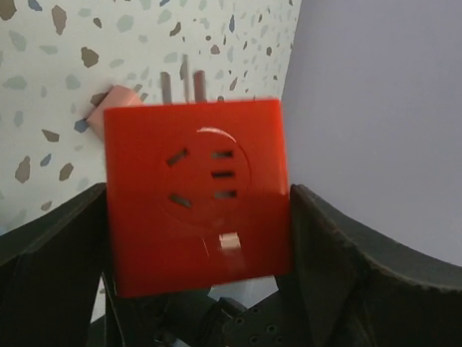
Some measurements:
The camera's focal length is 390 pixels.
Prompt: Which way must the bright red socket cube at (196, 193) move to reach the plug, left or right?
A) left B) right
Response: A)

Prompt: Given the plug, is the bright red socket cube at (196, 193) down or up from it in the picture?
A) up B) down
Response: B)

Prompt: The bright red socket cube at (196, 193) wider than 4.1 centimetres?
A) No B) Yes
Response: B)

